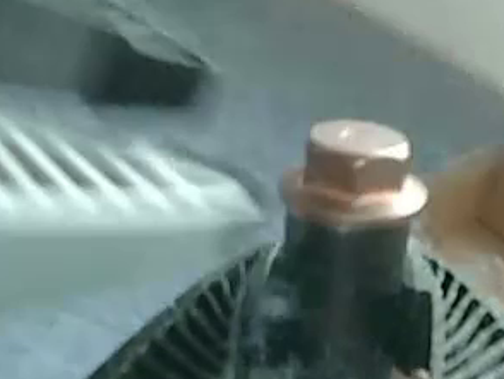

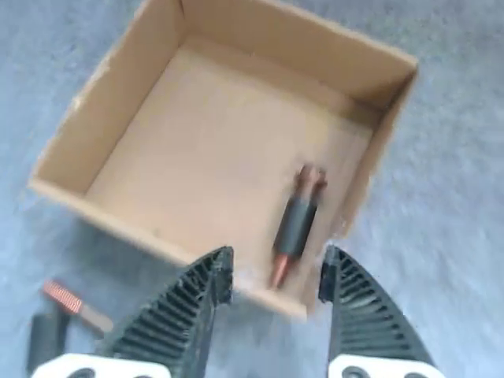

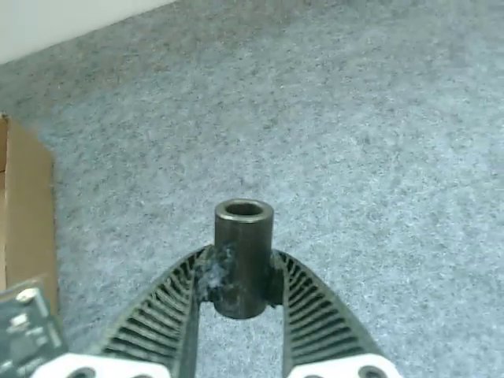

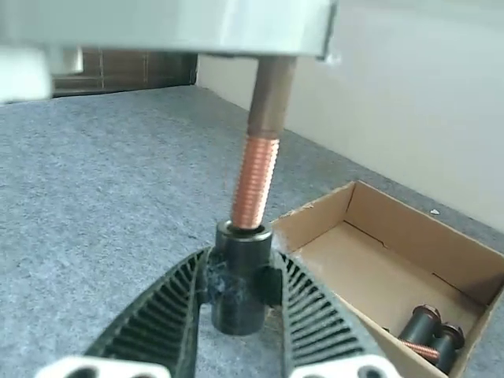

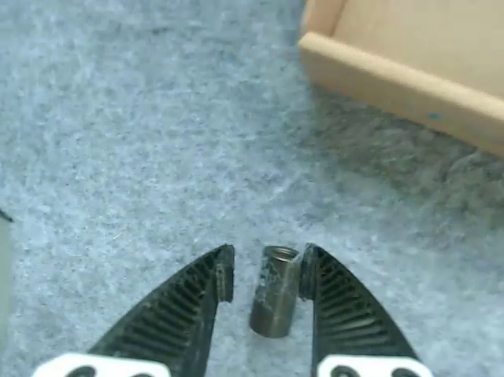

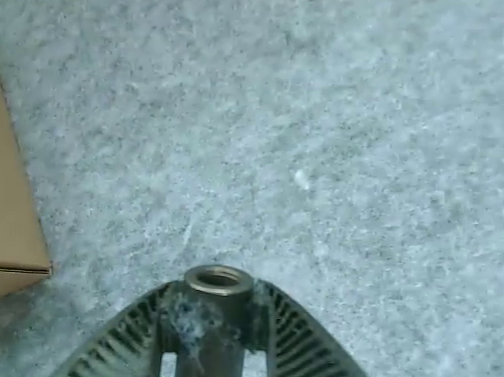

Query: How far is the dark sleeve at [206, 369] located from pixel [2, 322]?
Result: approx. 0.145 m
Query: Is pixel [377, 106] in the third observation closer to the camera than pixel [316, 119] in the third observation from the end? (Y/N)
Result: Y
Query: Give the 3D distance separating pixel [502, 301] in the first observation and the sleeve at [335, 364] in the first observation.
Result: approx. 0.273 m
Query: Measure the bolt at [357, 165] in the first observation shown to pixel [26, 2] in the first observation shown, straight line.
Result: approx. 0.053 m
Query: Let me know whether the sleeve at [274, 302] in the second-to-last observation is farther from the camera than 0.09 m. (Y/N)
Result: Y
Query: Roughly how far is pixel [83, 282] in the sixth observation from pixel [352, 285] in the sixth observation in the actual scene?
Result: approx. 0.118 m
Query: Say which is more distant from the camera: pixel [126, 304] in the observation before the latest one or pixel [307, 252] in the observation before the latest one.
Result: pixel [126, 304] in the observation before the latest one
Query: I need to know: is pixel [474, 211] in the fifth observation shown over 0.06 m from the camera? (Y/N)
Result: Y
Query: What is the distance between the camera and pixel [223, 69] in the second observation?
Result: approx. 0.243 m
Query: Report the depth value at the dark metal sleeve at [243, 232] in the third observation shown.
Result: approx. 0.104 m
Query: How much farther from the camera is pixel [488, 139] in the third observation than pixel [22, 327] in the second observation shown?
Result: 0.042 m
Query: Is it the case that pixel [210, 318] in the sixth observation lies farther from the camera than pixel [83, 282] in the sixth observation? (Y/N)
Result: N
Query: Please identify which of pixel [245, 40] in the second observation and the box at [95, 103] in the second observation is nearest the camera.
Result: the box at [95, 103] in the second observation
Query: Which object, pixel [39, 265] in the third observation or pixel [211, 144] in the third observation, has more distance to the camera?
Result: pixel [211, 144] in the third observation
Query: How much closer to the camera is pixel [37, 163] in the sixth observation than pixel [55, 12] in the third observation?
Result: 0.127 m
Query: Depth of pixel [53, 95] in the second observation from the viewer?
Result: approx. 0.242 m
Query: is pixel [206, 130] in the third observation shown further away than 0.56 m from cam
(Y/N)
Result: N
